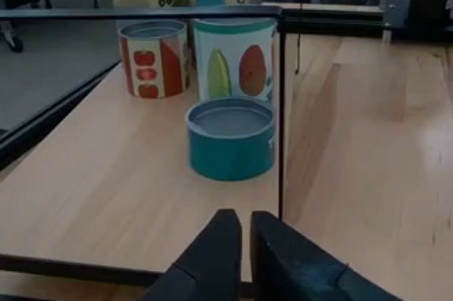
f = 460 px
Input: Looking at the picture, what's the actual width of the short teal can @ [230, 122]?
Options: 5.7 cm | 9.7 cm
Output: 5.7 cm
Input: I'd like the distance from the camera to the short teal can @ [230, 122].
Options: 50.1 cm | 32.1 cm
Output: 32.1 cm
